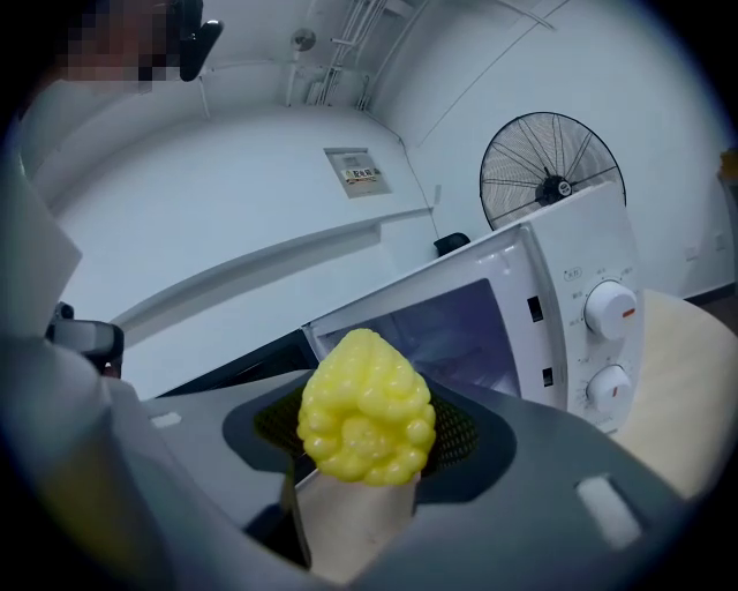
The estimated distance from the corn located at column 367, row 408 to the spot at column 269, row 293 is forty-four inches.
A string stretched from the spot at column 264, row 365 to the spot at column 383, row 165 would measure sixty-eight inches.
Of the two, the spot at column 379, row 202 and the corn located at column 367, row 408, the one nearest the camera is the corn located at column 367, row 408.
